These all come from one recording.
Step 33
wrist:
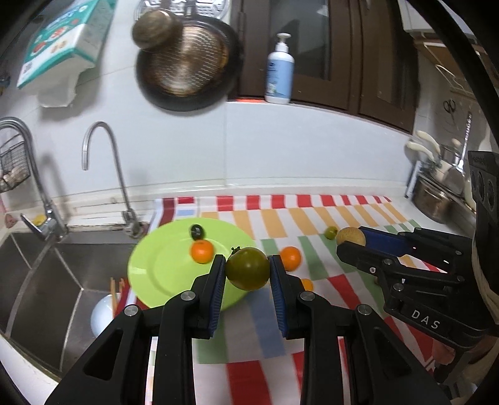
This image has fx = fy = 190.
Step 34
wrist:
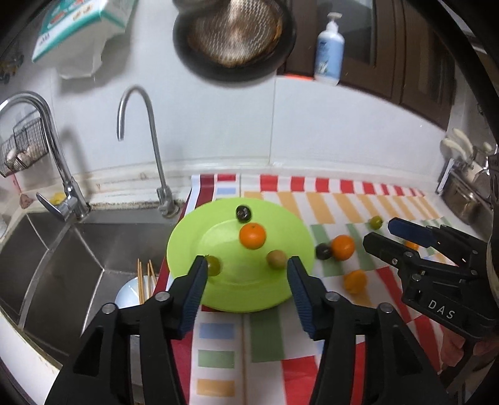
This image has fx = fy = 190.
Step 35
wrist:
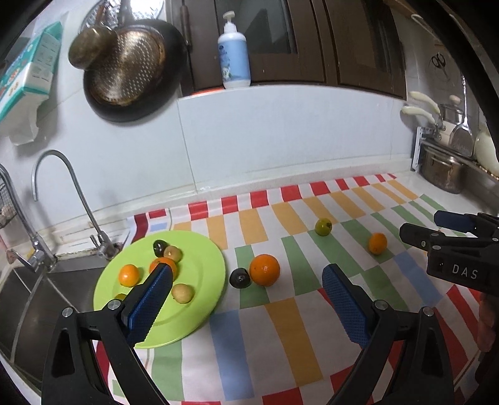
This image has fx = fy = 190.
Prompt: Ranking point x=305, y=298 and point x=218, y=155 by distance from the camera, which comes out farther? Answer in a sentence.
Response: Of the pair point x=305, y=298 and point x=218, y=155, the one farther out is point x=218, y=155.

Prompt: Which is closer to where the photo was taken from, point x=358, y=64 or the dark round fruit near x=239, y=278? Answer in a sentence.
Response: Measured from the camera, the closer of point x=358, y=64 and the dark round fruit near x=239, y=278 is the dark round fruit near x=239, y=278.

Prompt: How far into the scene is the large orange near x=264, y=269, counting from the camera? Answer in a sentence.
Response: From the look of it, the large orange near x=264, y=269 is 22.3 cm from the camera.

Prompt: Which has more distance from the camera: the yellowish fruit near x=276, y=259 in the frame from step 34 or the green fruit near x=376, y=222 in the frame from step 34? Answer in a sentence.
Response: From the camera's viewpoint, the farther of the green fruit near x=376, y=222 in the frame from step 34 and the yellowish fruit near x=276, y=259 in the frame from step 34 is the green fruit.

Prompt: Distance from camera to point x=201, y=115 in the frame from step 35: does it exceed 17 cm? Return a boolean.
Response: True

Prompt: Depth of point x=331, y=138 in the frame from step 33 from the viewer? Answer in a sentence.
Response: Looking through the camera, point x=331, y=138 in the frame from step 33 is about 44.7 cm away.

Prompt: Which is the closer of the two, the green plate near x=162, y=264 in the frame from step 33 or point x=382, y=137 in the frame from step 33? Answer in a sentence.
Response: Looking at the green plate near x=162, y=264 in the frame from step 33 and point x=382, y=137 in the frame from step 33, the camera sits closer to the green plate near x=162, y=264 in the frame from step 33.

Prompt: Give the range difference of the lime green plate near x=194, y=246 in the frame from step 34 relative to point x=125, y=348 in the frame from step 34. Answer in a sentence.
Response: The depth gap between point x=125, y=348 in the frame from step 34 and the farther lime green plate near x=194, y=246 in the frame from step 34 is 23.4 cm.

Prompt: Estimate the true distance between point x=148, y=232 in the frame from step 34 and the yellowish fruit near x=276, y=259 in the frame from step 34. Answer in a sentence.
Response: Point x=148, y=232 in the frame from step 34 and the yellowish fruit near x=276, y=259 in the frame from step 34 are 27.1 cm apart.

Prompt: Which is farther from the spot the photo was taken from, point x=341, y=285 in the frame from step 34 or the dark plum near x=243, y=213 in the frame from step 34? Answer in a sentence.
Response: Comparing how far point x=341, y=285 in the frame from step 34 and the dark plum near x=243, y=213 in the frame from step 34 are from the camera, the farther is the dark plum near x=243, y=213 in the frame from step 34.

